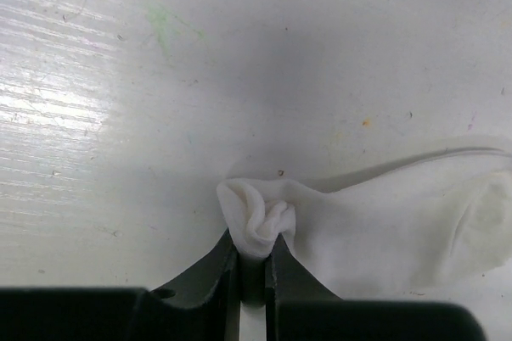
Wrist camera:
Left or right: where is the small white sock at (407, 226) relative to the jaws?
Right.
If we only count the gripper's forward direction, how far is the small white sock from the fingertips? I need it in mm.
21 mm.
